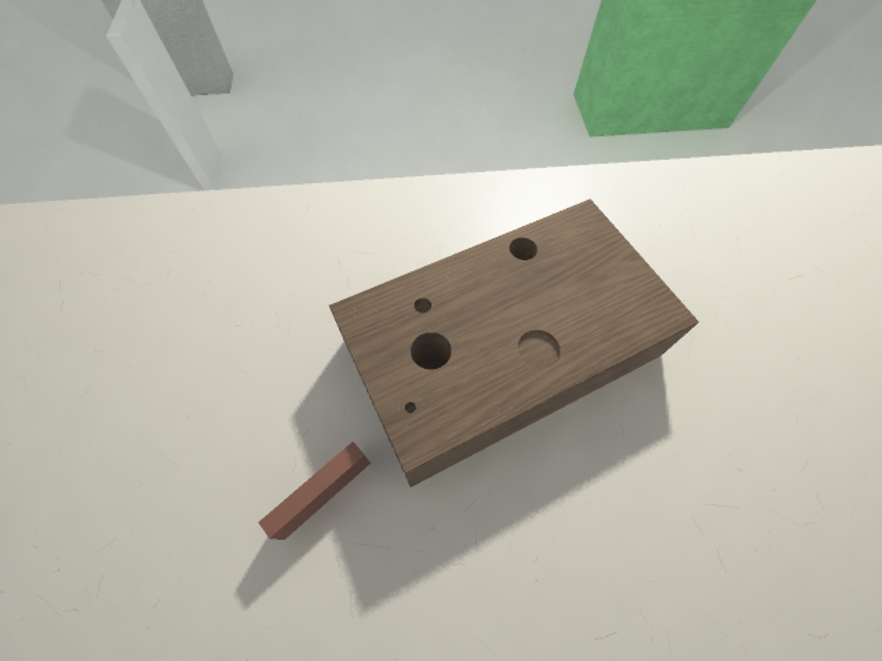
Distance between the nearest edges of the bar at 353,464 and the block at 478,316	1.5 cm
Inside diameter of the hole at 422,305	1.0 cm
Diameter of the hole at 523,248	1.8 cm
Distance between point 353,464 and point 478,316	10.7 cm
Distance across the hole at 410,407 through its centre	0.6 cm
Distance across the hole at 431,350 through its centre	2.3 cm
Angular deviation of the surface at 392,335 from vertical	90°
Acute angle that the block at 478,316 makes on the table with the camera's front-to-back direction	62°
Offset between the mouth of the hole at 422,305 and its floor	0.6 cm
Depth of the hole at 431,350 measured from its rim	4.2 cm
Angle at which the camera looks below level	63°
